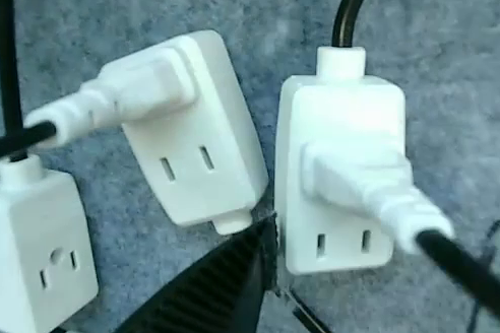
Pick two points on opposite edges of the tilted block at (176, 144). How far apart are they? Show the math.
Actual size ≈ 3.1 cm
Edges: (136, 159), (250, 118)
Size in pixels = √((250 − 136)² + (159 − 118)²) = 121 px
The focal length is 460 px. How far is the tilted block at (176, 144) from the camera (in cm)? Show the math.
Distance from the camera = focal length × actual size ÷ size in pixels = 460 × 3.1 ÷ 121 = 11.8 cm
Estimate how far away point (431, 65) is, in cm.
11.8
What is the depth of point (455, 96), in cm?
11.9
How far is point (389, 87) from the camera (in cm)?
10.4
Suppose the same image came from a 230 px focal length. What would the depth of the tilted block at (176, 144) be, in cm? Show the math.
Distance from the camera = focal length × actual size ÷ size in pixels = 230 × 3.1 ÷ 121 = 5.9 cm
